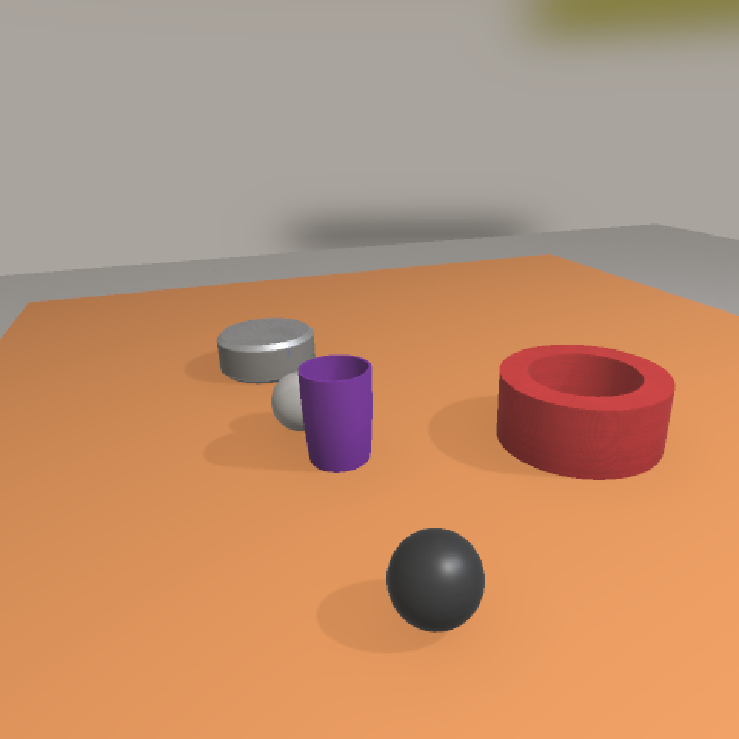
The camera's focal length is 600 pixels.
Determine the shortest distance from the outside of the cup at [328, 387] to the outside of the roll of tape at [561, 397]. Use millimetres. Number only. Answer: 87
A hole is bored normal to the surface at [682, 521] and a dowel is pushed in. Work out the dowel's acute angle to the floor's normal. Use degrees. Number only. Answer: 0
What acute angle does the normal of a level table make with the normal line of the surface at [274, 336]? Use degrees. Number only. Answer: 1
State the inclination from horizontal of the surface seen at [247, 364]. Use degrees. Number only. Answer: 90
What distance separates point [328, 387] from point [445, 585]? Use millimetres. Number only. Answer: 152
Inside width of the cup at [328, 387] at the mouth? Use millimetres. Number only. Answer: 42
